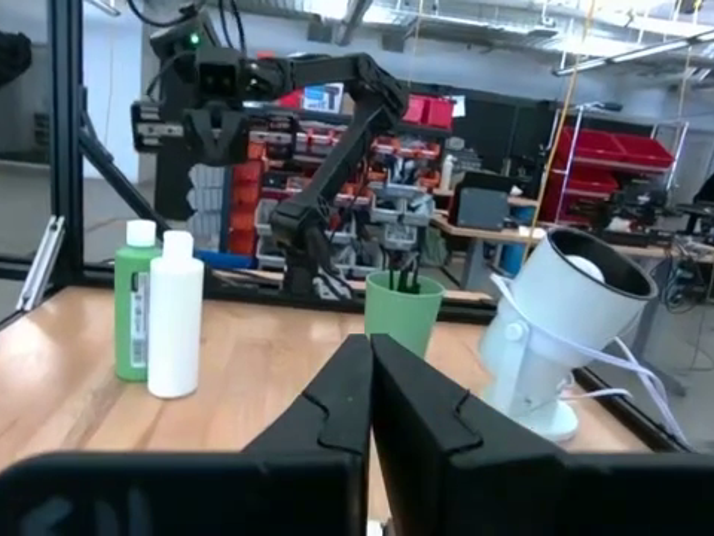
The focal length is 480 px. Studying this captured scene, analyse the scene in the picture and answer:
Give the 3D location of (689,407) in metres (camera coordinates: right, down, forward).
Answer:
(1.608, 0.678, 2.453)

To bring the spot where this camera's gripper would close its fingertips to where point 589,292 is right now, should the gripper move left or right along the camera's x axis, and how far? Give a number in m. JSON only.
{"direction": "right", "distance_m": 0.197}

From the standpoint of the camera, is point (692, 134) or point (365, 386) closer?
point (365, 386)

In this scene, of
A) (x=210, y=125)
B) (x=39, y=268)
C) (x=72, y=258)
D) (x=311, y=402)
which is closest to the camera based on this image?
(x=311, y=402)

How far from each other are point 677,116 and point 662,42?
68.7cm

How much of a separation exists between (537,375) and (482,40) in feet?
15.72

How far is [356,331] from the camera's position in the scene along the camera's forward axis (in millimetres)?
707

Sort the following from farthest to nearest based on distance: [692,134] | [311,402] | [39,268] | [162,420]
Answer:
[692,134] > [39,268] > [162,420] > [311,402]

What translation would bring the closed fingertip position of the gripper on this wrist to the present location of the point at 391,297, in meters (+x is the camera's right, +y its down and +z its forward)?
(0.033, 0.011, 0.389)

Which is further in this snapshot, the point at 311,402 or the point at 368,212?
the point at 368,212

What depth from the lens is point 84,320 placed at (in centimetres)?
60.2

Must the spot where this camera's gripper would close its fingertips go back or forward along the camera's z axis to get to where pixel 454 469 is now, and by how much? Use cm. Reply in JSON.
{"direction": "back", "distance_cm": 5.3}

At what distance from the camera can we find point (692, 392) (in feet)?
8.61

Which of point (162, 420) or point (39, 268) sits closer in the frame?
point (162, 420)

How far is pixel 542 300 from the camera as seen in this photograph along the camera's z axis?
45.5 cm

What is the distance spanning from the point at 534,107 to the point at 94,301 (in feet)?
15.81

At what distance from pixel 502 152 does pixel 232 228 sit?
314.2 cm

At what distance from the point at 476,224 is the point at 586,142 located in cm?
235.4

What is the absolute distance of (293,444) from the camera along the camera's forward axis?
5.8 centimetres

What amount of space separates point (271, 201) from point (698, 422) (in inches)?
89.53

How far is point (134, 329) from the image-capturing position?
466 millimetres

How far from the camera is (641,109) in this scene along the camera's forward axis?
4.75 metres

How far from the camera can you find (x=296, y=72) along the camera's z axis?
64.2 cm

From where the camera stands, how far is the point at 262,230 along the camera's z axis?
2345 mm

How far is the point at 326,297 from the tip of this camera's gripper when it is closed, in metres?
0.67

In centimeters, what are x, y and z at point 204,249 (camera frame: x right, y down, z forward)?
(-87.2, -10.5, 267.7)

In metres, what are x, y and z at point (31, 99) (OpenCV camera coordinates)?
(-3.208, -1.666, 4.475)
